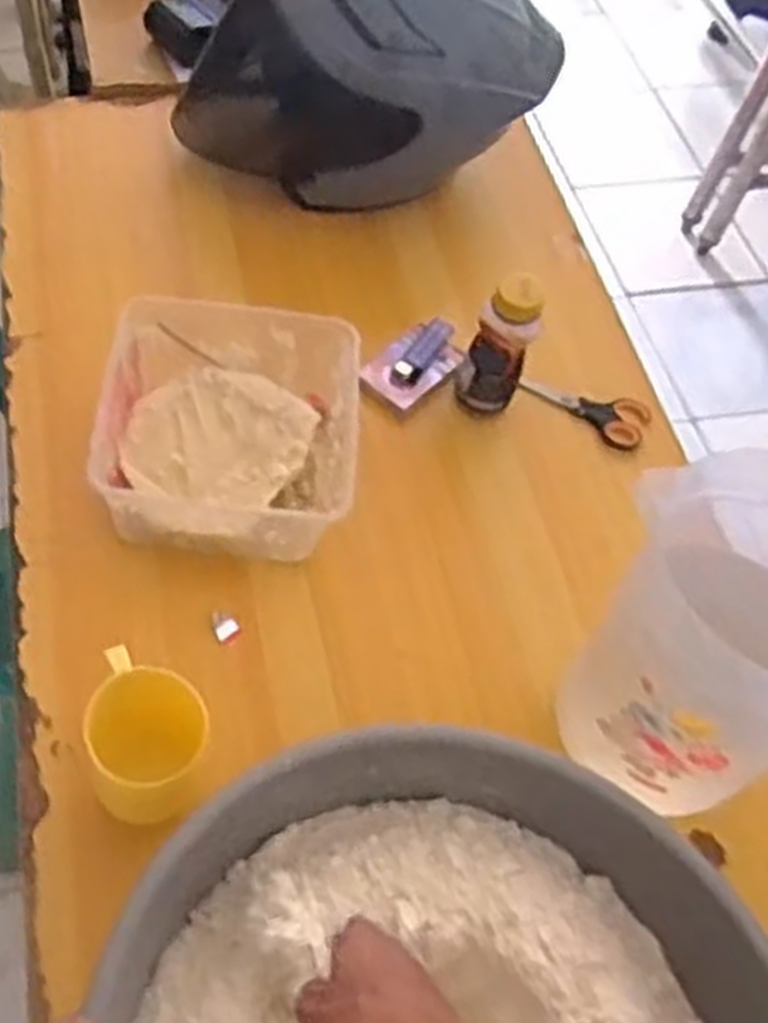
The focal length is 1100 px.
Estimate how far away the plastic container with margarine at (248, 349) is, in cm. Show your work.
Endpoints: (91, 430), (360, 428)
Actual span ≈ 22.2 cm
Span in the image = √((360 - 91)² + (430 - 428)²) = 269 px
Depth = focal length · actual span / span in the image = 1100 · 22.2 / 269 = 90.8 cm
